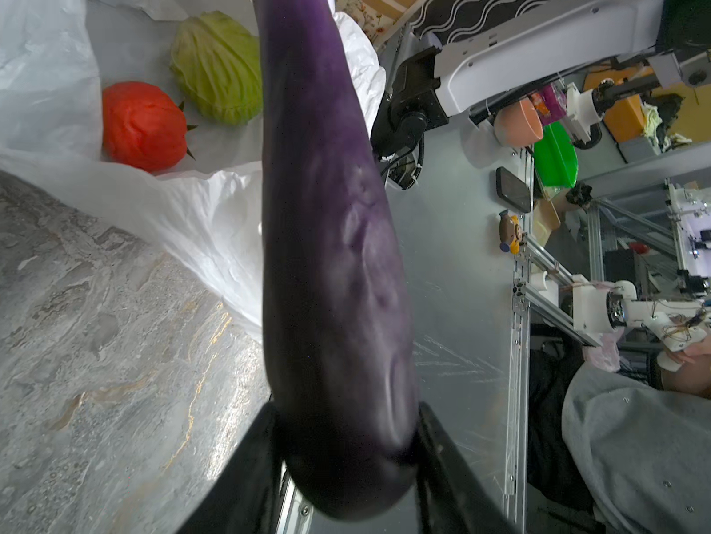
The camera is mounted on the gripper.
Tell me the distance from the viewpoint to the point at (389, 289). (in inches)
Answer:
3.2 inches.
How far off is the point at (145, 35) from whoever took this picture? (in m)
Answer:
0.308 meters.
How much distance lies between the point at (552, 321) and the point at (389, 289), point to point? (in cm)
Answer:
87.4 centimeters.
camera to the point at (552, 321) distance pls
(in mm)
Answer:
788 millimeters.
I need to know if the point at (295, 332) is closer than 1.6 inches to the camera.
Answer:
No.
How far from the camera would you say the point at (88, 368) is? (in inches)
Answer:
10.1 inches.
